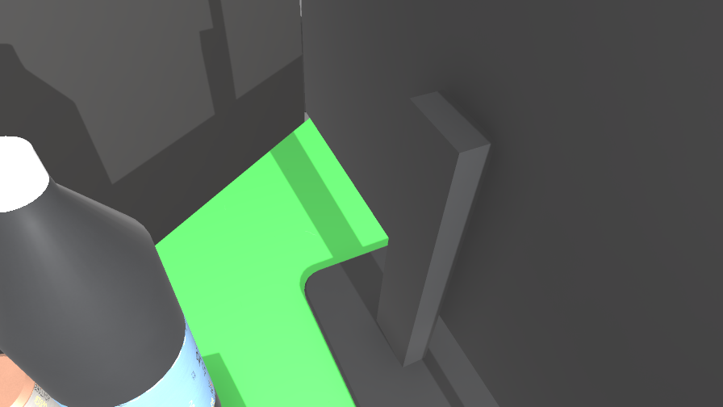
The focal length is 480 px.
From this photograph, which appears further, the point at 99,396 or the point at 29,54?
the point at 29,54

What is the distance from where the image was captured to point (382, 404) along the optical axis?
1.432 ft

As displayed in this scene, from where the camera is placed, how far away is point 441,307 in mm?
405

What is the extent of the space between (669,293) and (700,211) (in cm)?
4.1

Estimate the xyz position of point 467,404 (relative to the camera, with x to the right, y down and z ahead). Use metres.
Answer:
(0.097, 0.183, 0.440)

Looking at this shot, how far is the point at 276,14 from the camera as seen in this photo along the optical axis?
1063 mm

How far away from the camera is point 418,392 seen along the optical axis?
0.45 metres

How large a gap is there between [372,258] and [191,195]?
2.181ft

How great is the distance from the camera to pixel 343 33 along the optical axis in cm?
42.5

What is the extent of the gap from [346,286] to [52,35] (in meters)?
0.55

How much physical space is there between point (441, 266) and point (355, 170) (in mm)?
181

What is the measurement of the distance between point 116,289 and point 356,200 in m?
0.40

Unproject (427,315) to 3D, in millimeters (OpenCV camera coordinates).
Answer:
(54, 92, 400)

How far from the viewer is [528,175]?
25.8cm

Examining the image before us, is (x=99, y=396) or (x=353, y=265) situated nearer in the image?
(x=99, y=396)

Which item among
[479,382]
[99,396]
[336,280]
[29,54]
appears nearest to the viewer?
[99,396]

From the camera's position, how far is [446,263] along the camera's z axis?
350 millimetres

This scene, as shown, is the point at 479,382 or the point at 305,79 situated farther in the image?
the point at 305,79

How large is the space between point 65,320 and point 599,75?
260 millimetres

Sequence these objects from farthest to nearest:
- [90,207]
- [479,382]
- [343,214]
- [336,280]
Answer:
1. [343,214]
2. [336,280]
3. [479,382]
4. [90,207]

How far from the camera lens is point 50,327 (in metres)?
0.22

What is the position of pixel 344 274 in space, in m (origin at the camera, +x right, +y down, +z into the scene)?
(-0.018, 0.078, 0.530)

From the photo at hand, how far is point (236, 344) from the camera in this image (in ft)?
1.57
